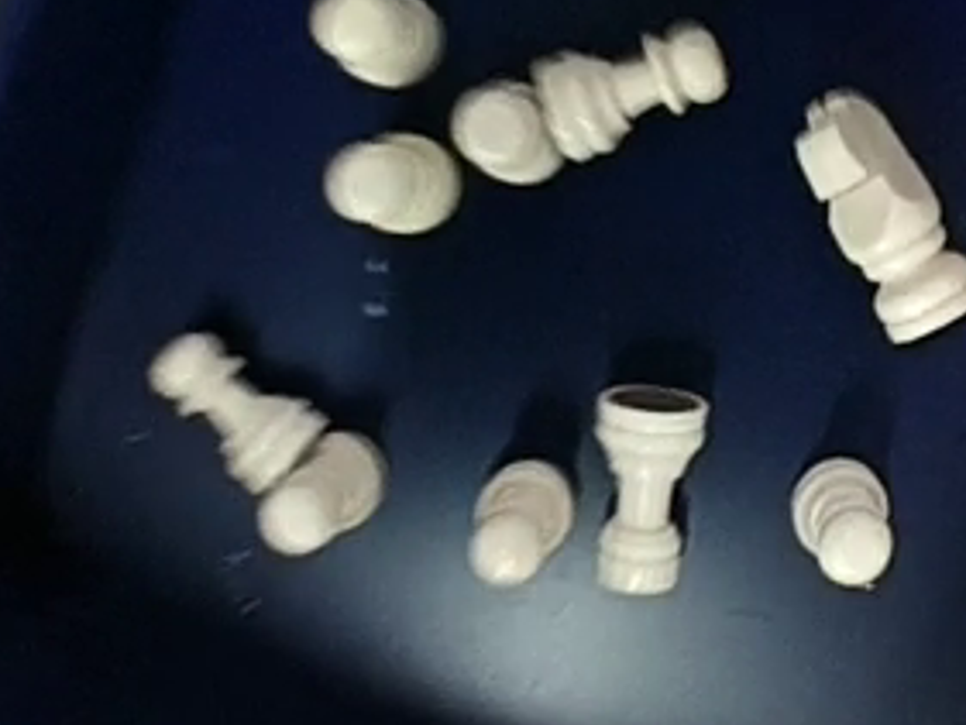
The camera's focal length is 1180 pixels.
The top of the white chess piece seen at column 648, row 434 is 1.6 centimeters above the work surface.
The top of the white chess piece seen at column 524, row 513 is 2.7 centimeters above the work surface.
